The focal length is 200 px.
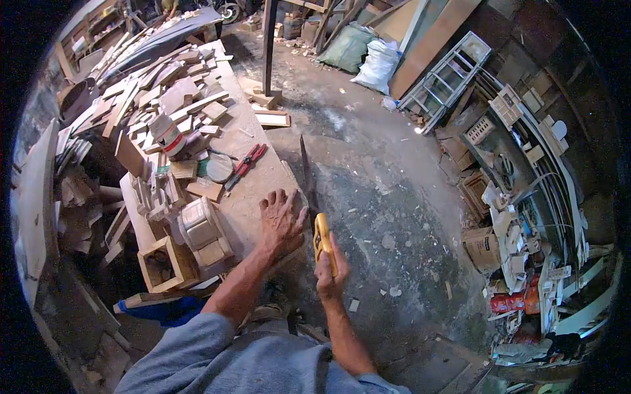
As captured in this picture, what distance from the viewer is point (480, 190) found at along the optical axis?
5.437 ft

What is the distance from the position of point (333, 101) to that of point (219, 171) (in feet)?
5.881

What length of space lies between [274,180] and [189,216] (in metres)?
0.258

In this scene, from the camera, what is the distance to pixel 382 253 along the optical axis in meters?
1.516

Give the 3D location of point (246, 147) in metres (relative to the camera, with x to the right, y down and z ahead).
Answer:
(-0.227, -0.172, 0.575)

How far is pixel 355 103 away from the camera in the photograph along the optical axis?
200.4 cm

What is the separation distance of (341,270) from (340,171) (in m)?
1.351

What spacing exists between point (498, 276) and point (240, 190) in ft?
7.807

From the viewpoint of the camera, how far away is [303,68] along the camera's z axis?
2066mm

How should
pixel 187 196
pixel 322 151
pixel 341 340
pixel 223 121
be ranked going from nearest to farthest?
pixel 341 340, pixel 187 196, pixel 223 121, pixel 322 151

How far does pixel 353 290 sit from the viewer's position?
4.535 feet

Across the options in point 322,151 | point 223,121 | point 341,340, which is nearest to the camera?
point 341,340

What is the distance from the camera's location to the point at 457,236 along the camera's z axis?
1.668 meters

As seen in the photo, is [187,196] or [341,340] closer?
[341,340]

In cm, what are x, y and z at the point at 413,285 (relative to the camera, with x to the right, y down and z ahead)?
(75.6, 67.2, 142.8)

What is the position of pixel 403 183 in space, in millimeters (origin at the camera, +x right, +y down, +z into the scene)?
(778, -187, 1782)

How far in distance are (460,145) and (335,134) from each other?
4.570ft

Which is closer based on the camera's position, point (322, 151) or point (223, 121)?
point (223, 121)

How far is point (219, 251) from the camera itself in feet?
1.395

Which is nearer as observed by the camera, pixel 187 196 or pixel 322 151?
pixel 187 196

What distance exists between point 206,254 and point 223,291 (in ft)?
0.474

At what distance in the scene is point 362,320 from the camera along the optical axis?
1.302 m

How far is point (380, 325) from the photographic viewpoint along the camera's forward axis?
1.307 metres
